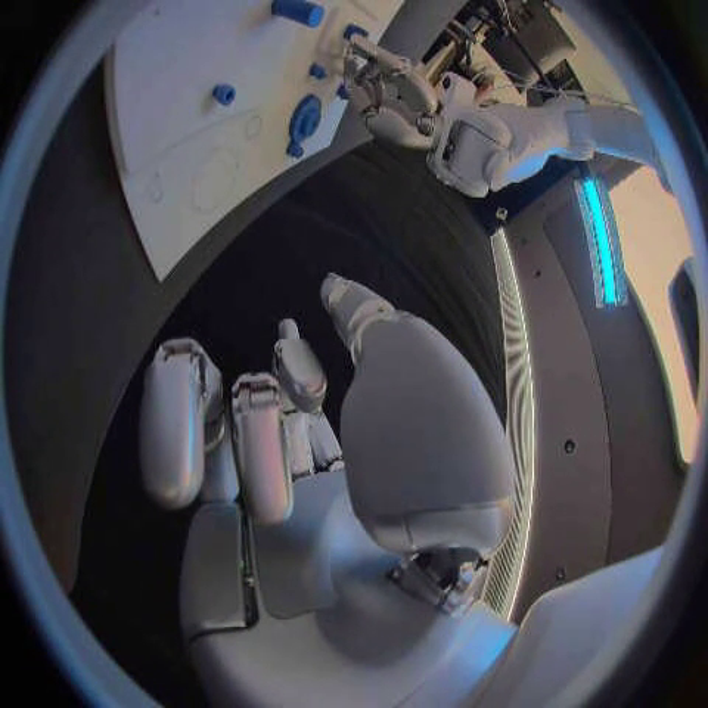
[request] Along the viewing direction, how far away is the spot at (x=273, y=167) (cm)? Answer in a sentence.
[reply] Its depth is about 23 centimetres.
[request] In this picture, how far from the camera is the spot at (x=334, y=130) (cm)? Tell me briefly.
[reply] Looks like 30 centimetres.
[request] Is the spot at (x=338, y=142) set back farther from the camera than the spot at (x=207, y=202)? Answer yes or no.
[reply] yes
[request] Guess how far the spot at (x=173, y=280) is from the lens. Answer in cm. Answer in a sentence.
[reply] The camera is 18 centimetres from the spot at (x=173, y=280).
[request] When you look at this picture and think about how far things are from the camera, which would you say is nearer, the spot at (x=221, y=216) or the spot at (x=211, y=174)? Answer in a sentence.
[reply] The spot at (x=211, y=174) sits closer.
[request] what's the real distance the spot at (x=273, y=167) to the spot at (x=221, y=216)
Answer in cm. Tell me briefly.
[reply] roughly 10 centimetres
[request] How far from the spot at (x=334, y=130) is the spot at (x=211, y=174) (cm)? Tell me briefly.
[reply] ~29 centimetres
